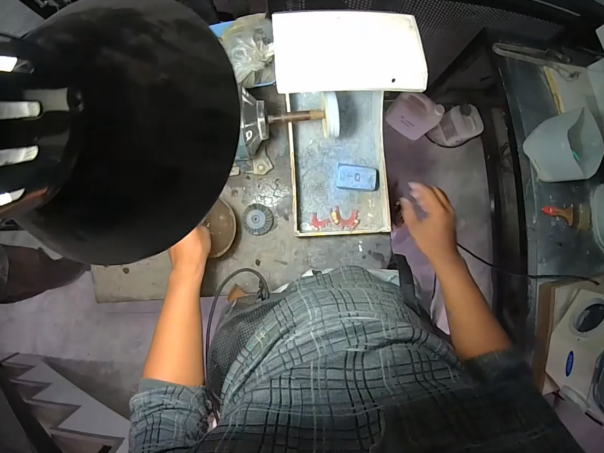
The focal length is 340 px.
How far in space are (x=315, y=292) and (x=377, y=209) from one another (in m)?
0.32

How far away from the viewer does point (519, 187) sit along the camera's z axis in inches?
28.41

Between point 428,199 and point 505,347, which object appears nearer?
point 505,347

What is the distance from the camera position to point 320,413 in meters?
0.26

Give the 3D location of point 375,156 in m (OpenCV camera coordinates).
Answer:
(0.159, -0.148, 0.696)

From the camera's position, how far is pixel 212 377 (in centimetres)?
44.4

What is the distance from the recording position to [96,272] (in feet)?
2.27

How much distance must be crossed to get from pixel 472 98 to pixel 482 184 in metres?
0.38

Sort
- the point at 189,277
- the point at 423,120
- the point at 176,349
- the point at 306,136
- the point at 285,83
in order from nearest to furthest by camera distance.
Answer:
1. the point at 285,83
2. the point at 176,349
3. the point at 189,277
4. the point at 306,136
5. the point at 423,120

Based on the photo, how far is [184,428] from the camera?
0.33 metres

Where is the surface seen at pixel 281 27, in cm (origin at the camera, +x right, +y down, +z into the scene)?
(-2.0, -24.9, 36.6)

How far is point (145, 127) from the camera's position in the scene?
0.387 ft

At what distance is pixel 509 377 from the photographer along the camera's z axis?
0.37 metres

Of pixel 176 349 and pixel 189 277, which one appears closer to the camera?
pixel 176 349

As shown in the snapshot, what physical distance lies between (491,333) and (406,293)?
0.15 meters

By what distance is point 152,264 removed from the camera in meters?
0.70

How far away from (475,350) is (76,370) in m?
1.78

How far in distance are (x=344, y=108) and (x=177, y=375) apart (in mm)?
593

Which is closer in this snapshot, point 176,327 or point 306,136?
point 176,327

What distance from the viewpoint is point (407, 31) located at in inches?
14.57

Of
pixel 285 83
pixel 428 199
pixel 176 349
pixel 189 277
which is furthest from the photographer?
pixel 428 199

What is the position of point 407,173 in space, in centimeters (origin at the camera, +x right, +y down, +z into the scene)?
(50.5, -25.2, 154.3)

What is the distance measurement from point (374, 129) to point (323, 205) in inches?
7.81
